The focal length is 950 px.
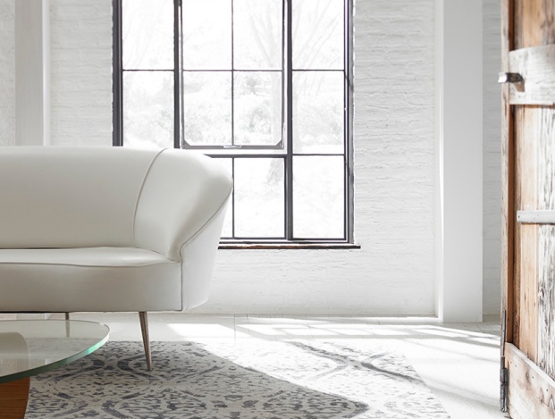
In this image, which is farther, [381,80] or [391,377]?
[381,80]

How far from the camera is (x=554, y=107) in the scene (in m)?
2.79

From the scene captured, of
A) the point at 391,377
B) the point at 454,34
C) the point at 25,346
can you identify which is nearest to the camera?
the point at 25,346

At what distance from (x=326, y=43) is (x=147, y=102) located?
1.08 metres

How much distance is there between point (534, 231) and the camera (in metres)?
2.95

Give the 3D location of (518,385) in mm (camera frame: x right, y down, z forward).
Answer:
(755, 555, 3072)

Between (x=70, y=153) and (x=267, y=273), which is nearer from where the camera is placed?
(x=70, y=153)

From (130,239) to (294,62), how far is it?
1.85m

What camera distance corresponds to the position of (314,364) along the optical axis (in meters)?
3.92

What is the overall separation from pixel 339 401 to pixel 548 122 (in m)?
1.17

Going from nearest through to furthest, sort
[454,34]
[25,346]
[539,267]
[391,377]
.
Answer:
[25,346] → [539,267] → [391,377] → [454,34]

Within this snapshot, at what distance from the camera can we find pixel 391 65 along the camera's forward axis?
17.7 feet

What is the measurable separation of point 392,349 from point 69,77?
239 cm

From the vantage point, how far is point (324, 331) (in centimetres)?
482

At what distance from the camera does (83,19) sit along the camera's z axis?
17.4 feet

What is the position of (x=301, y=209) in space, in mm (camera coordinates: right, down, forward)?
(137, 1, 5556)

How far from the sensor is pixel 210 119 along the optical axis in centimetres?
551

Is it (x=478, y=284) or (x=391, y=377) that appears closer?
(x=391, y=377)

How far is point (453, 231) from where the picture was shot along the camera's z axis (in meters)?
5.22

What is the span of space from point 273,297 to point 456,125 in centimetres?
137

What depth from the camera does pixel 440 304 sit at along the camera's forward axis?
5.28 m

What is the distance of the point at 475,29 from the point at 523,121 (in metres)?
2.16

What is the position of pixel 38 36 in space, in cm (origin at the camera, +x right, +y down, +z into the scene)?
(-126, -92, 495)
